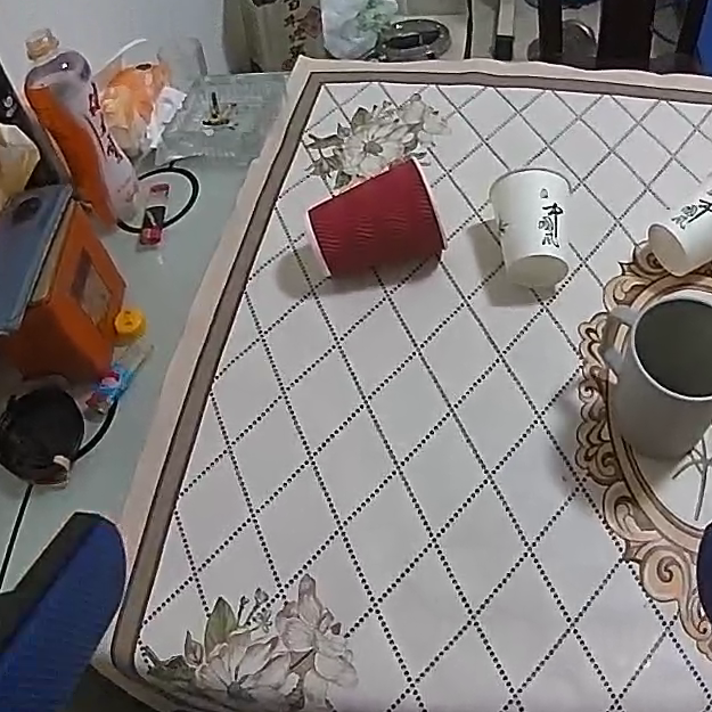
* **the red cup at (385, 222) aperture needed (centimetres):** 10.2
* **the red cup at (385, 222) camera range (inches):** 22.9
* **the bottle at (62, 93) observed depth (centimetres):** 56.8
